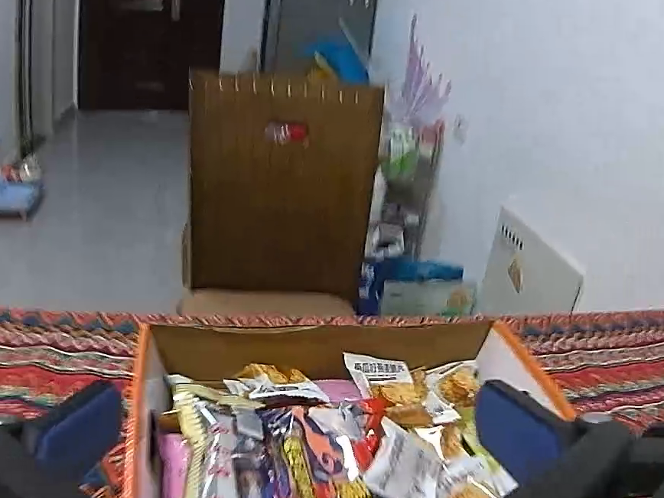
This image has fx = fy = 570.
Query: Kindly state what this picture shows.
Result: The picture shows an open box of assorted packaged snacks on a patterned cloth, positioned between two gripper fingers in an indoor room.
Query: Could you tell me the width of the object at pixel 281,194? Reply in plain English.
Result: For the object at pixel 281,194, the width is 378 mm.
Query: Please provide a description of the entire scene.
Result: An open cardboard box filled with packaged snacks rests on a surface covered with a colourful patterned cloth, with dark blue gripper fingers visible on either side. Behind it stands a tall brown panel with a small opening, and various items are gathered against a white wall to the right. A glossy pale floor extends to a dark door in the background.
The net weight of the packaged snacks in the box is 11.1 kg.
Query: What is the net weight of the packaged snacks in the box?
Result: 11.1 kg
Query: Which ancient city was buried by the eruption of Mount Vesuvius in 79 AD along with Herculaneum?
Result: Pompeii
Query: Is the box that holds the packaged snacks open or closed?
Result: The box that holds the packaged snacks is open.
